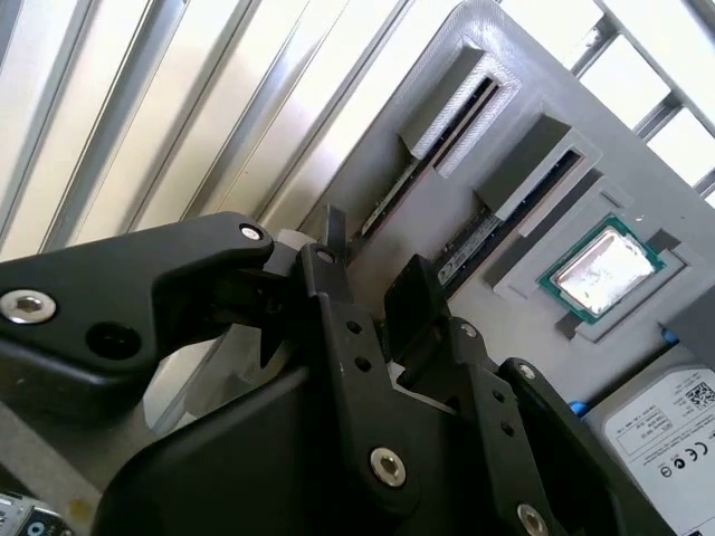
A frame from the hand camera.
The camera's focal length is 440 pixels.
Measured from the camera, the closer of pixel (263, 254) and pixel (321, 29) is pixel (263, 254).
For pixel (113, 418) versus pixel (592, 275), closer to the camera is pixel (113, 418).
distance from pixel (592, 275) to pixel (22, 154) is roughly 217 millimeters
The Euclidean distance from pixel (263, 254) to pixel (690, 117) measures 165 millimeters.
